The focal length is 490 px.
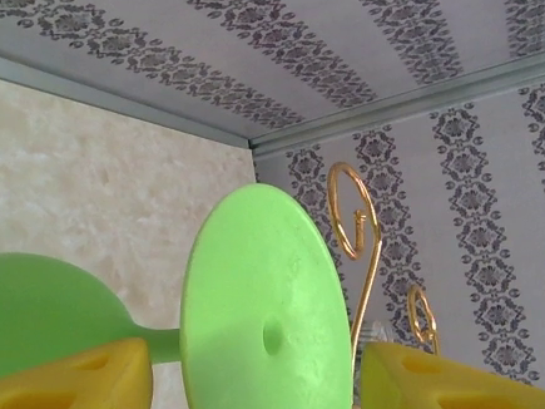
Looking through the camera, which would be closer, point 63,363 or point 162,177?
point 63,363

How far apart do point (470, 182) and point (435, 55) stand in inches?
8.60

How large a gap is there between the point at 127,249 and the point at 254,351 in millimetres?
486

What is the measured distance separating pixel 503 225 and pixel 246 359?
2.486 ft

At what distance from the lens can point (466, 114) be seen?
0.796m

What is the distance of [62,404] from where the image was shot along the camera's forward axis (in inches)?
2.77

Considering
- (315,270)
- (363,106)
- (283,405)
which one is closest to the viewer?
(283,405)

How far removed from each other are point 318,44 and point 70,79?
29.8 centimetres

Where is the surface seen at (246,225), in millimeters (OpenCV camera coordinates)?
(-6, 5, 111)

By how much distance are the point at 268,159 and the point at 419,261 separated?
0.332 metres

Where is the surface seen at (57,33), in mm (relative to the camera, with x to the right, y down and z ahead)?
(-210, -167, 463)

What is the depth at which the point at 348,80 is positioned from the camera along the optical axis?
730 millimetres

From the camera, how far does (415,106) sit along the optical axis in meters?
0.822

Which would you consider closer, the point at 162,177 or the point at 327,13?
the point at 327,13

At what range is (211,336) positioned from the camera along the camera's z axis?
0.093 m

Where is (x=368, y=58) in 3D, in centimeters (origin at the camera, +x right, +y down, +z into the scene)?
(13.0, -19.7, 66.2)

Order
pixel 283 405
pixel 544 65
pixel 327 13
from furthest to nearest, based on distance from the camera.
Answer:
pixel 544 65 > pixel 327 13 > pixel 283 405

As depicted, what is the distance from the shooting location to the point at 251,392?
0.100 metres

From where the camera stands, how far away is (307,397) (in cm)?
11.8

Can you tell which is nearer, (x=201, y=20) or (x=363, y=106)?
(x=201, y=20)

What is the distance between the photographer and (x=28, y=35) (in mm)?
458

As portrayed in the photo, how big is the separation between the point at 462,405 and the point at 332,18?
51.9 centimetres

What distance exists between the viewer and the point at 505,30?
2.095 ft
